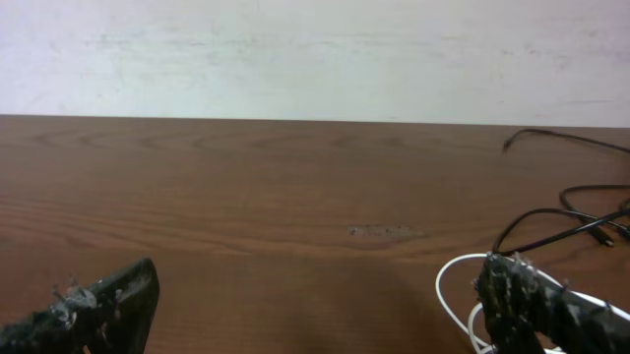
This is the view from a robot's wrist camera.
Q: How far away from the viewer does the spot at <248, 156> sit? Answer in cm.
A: 50.1 centimetres
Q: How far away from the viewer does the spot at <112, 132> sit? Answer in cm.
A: 58.3 centimetres
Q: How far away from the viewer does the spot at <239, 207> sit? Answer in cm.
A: 39.2 centimetres
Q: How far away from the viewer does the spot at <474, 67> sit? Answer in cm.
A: 55.2 centimetres
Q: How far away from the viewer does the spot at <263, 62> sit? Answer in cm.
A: 56.8 centimetres
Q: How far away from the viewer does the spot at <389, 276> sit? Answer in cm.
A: 30.2 centimetres
